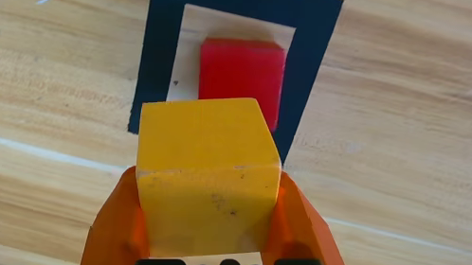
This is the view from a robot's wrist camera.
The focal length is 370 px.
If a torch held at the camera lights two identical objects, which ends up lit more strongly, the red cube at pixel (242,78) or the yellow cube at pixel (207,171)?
the yellow cube
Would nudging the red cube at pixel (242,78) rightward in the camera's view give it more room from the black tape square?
yes
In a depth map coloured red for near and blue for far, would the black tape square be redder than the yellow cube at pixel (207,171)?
no
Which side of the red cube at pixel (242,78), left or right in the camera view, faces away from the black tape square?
right
